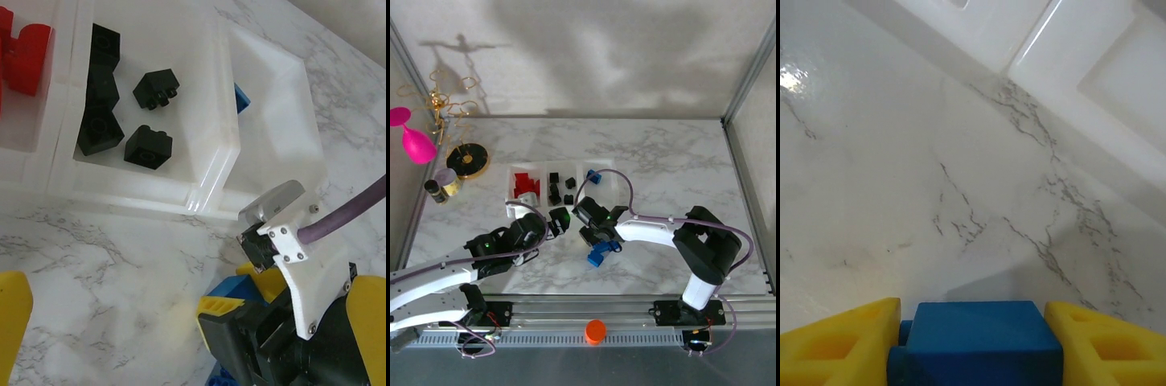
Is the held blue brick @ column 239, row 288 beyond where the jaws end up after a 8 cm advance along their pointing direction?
yes
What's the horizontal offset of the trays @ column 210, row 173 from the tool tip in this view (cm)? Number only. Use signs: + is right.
1.6
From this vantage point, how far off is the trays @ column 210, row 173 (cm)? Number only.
25.0
